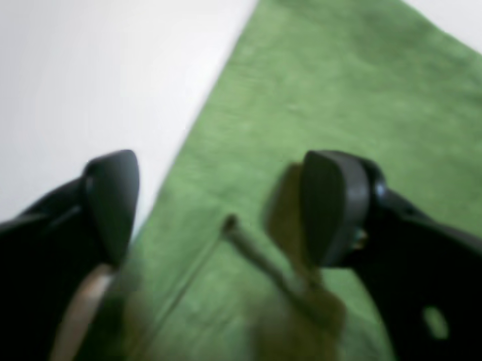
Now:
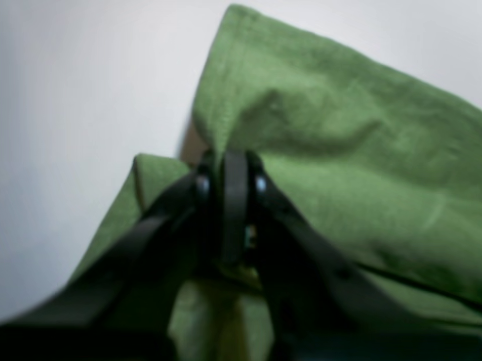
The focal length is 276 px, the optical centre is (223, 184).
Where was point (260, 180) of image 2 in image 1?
on the gripper
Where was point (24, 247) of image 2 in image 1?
out of view
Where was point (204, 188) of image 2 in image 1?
on the gripper
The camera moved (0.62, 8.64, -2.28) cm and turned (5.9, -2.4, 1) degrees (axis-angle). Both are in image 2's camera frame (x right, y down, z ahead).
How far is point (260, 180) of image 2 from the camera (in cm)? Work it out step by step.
Same point in image 1: it moves with the camera, so can't triangulate
Depth ~ 10.0 cm
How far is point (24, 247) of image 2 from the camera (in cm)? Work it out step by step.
Same point in image 1: out of view, so can't triangulate
Depth ~ 14.5 cm
